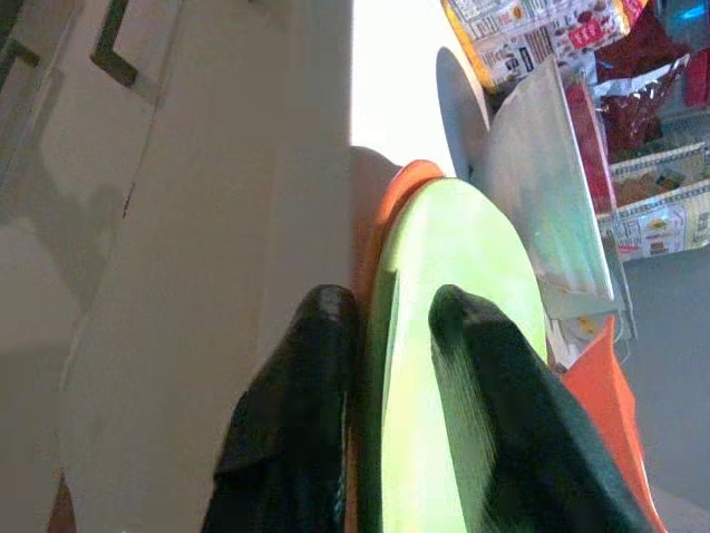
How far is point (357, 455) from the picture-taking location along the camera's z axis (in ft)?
0.271

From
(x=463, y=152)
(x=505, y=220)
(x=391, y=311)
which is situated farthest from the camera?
(x=463, y=152)

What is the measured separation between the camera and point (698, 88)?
471 millimetres

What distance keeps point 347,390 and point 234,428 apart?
0.018m

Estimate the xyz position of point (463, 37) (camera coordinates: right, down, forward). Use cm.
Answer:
(8.8, -18.6, 35.9)

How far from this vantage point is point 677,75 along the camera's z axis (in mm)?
412

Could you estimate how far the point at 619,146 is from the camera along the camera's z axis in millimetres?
473

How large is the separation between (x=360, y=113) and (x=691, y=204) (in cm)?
44.4

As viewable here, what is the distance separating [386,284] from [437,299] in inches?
0.49

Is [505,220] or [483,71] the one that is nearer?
[505,220]

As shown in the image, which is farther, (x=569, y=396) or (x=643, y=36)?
(x=643, y=36)

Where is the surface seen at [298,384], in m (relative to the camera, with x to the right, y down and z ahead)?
(-0.008, 0.017, 0.065)

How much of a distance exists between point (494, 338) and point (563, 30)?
37.7 cm

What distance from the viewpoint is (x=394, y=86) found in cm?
19.8

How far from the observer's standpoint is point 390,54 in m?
0.203

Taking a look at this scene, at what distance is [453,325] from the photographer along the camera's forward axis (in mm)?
80

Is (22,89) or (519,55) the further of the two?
(22,89)

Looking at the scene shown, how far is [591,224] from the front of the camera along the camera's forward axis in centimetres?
22.6

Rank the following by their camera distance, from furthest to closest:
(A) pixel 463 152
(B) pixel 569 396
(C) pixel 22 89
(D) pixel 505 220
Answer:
(C) pixel 22 89 > (A) pixel 463 152 > (D) pixel 505 220 > (B) pixel 569 396

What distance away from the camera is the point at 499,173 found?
0.259m

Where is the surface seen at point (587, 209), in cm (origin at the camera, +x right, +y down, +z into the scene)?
(11.8, -2.9, 22.3)

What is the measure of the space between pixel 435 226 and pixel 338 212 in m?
0.033

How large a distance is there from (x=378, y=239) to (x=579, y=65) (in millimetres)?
381
